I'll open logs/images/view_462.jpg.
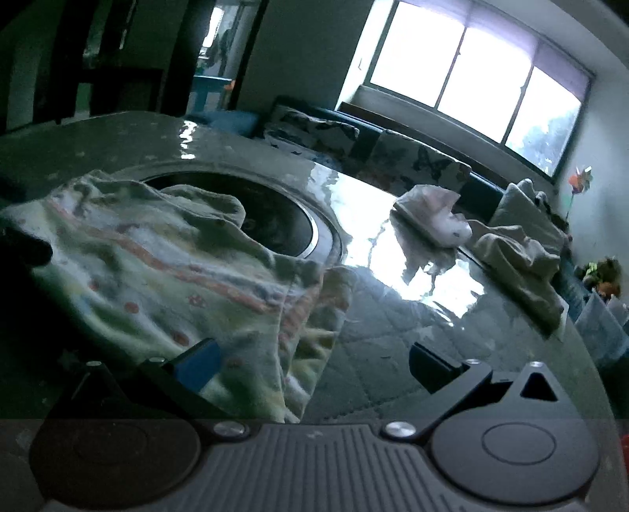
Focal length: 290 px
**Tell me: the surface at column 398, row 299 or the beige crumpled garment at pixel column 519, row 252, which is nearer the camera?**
The surface at column 398, row 299

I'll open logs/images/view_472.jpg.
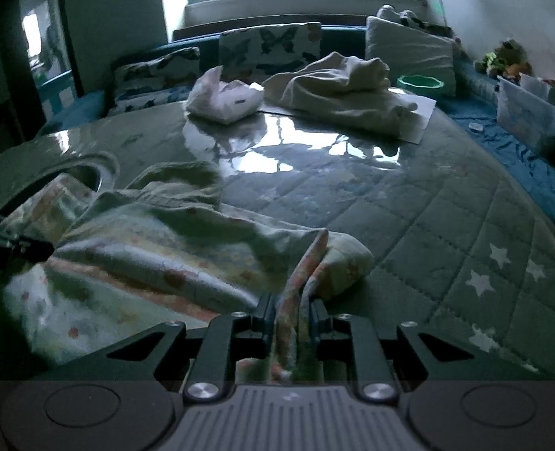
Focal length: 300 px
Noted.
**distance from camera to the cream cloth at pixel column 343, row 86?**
Roughly 0.39 meters

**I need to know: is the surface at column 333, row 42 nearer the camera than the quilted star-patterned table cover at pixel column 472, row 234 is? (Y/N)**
N

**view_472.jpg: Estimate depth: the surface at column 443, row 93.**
Roughly 1.42 meters

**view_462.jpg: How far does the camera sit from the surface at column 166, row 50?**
Roughly 1.84 meters

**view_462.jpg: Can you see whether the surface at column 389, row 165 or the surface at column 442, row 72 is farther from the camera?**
The surface at column 442, row 72

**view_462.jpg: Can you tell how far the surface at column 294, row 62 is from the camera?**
Roughly 1.69 meters

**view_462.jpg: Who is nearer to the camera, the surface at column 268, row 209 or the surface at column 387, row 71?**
The surface at column 268, row 209

